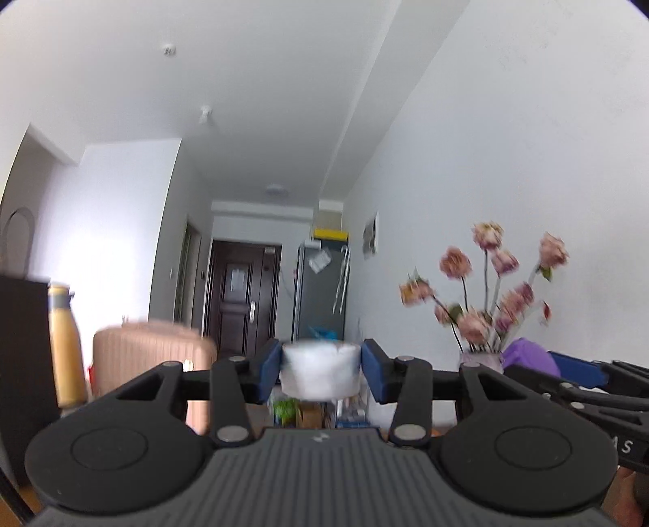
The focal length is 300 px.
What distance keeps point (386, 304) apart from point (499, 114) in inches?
57.10

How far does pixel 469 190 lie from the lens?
1.137 meters

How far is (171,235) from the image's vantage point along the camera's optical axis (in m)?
2.927

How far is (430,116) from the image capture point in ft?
4.933

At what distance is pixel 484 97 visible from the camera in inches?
38.49

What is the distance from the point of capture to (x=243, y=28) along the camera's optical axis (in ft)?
4.492

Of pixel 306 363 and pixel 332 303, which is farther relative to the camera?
pixel 332 303

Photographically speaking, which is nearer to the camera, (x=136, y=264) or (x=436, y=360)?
(x=436, y=360)

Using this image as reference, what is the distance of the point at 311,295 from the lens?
3.216 m

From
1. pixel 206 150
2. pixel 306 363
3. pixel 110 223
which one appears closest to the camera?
pixel 306 363

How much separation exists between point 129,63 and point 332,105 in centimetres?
166.5

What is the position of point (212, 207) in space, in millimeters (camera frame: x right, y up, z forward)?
(-1780, 1016, 4535)

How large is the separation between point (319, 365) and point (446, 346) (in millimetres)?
1271

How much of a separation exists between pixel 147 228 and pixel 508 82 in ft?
9.705

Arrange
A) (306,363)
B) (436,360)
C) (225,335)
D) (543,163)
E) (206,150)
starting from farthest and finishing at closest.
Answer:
1. (225,335)
2. (206,150)
3. (436,360)
4. (543,163)
5. (306,363)

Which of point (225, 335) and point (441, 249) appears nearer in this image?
point (441, 249)

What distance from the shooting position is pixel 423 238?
157.3cm

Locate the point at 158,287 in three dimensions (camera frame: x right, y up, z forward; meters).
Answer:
(-1.637, -0.158, 2.689)

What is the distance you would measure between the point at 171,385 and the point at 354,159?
9.832 ft

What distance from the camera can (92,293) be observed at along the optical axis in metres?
2.345

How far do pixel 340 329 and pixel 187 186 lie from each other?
7.869ft

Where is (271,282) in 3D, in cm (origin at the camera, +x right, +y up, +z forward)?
(-84.3, -17.6, 480.8)

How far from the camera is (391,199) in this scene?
2.128m
